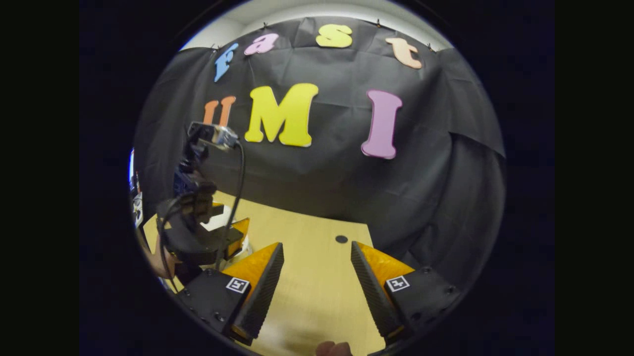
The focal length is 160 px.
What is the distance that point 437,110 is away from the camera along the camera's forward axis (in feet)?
1.79

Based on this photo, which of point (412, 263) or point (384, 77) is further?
point (412, 263)

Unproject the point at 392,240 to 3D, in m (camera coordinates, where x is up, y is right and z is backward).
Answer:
(-0.382, 0.425, -0.759)

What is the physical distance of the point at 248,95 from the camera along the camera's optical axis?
0.67 metres

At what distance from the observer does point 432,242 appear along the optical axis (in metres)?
0.68

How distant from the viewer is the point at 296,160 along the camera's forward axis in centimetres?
67.3

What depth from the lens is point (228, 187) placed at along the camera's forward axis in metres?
0.84

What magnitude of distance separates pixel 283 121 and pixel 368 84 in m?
0.43

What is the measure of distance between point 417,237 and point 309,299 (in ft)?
2.54

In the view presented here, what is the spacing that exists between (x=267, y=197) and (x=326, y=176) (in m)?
0.33

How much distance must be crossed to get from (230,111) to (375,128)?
79.3 centimetres

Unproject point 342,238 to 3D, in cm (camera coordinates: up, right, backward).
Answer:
(-26.9, 10.4, -60.9)

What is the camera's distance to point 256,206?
2.529ft

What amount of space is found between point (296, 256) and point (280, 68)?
952 mm

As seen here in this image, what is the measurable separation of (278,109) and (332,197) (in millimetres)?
521

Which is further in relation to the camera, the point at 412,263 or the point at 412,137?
the point at 412,263

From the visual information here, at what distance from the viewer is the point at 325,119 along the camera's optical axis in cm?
60.3

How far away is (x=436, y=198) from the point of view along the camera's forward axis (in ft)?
2.20

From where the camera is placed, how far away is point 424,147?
60.0 cm

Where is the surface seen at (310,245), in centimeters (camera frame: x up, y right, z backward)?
(-27.5, -2.6, -54.6)
